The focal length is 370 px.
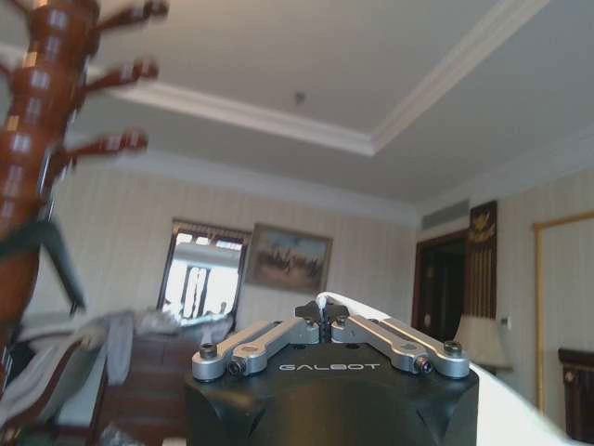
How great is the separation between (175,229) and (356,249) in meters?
1.83

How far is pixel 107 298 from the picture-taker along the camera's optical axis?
320.6cm

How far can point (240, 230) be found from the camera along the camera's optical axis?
3.57 m

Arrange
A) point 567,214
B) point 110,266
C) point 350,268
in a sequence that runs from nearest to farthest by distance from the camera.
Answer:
point 567,214
point 110,266
point 350,268

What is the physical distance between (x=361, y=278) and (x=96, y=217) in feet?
8.60

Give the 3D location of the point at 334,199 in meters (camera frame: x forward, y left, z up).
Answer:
(3.922, -0.385, 0.301)

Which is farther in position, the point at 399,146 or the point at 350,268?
the point at 350,268

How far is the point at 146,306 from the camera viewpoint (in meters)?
3.27

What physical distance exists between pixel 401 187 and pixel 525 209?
3.914 feet

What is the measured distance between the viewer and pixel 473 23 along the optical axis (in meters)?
1.74

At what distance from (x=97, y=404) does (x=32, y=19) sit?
285.5 centimetres

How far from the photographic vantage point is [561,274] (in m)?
2.27

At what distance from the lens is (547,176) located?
8.214ft

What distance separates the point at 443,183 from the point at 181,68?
7.974 feet

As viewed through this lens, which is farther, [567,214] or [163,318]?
[163,318]

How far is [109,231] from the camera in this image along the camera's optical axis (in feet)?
10.88

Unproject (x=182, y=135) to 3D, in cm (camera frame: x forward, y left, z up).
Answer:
(307.8, 97.8, 77.7)

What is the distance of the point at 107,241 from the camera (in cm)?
329.9

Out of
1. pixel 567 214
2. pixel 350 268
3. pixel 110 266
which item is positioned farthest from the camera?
pixel 350 268

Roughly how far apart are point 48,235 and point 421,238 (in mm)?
3851

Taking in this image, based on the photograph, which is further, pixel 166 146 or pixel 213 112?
pixel 166 146

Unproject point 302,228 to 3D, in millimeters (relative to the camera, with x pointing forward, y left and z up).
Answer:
(3771, -36, -6)

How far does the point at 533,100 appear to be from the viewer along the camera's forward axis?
205.6 centimetres
